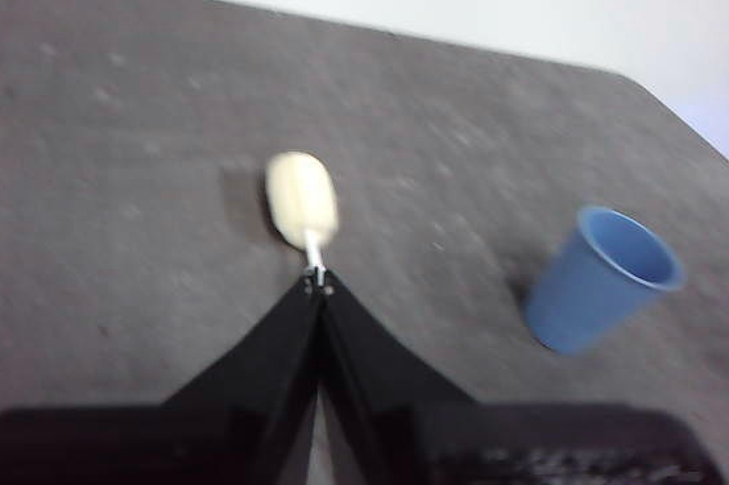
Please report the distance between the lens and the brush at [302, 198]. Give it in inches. Approximately 17.4 in.
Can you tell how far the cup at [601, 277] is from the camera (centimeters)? 43.5 cm, roughly.
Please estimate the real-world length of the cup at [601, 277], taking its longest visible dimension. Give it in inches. I make the cup at [601, 277] about 4.8 in.
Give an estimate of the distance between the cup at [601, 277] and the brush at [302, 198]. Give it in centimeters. Around 22.4 cm.
